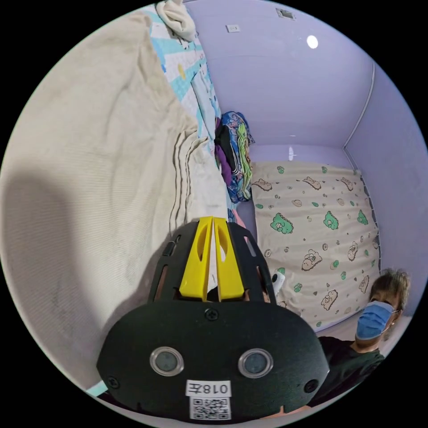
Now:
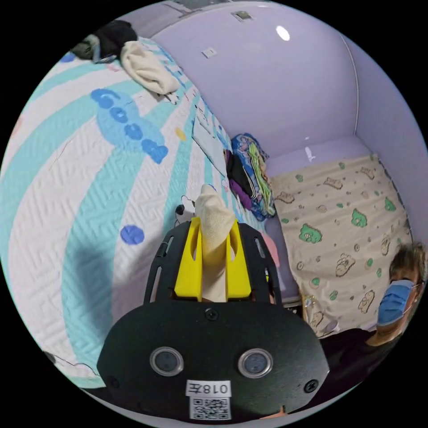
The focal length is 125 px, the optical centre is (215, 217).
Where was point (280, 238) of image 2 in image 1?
[251, 222]
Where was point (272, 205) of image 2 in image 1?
[249, 189]
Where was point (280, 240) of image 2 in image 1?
[251, 224]
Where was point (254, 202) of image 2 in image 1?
[233, 179]
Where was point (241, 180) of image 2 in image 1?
[227, 150]
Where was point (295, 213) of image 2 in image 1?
[271, 201]
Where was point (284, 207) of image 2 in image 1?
[260, 194]
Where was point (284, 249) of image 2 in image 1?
[254, 234]
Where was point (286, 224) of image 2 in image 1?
[259, 210]
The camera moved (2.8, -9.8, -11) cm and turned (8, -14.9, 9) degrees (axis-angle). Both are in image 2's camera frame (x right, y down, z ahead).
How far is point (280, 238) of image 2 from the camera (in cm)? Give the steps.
In image 1: (251, 222)
Lens distortion: too large to triangulate
Depth ≈ 151.0 cm
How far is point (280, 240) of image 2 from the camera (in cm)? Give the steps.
In image 1: (251, 224)
Lens distortion: too large to triangulate
Depth ≈ 149.8 cm
